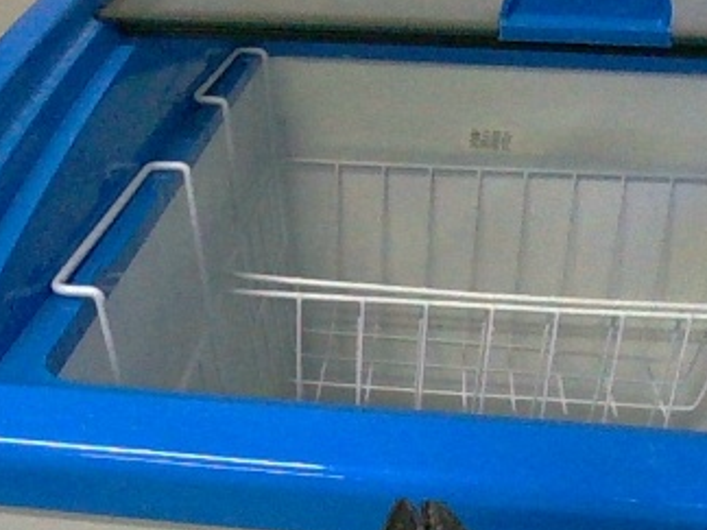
Where along the depth axis is the point at column 38, row 376, counting from the camera?
Roughly 29.3 cm.
Work out how far the point at column 409, row 256 is from the camera's viewpoint.
Somewhere near 77.3 cm.
What's the range from the camera to the point at column 365, row 258?
I'd say 77.7 cm.
ok so the point at column 585, row 210 and the point at column 420, row 439, which one is further away from the camera in this shot
The point at column 585, row 210 is more distant.
Is the point at column 660, row 16 or is the point at column 289, row 524 the farther one from the camera?
The point at column 660, row 16, it's more distant.
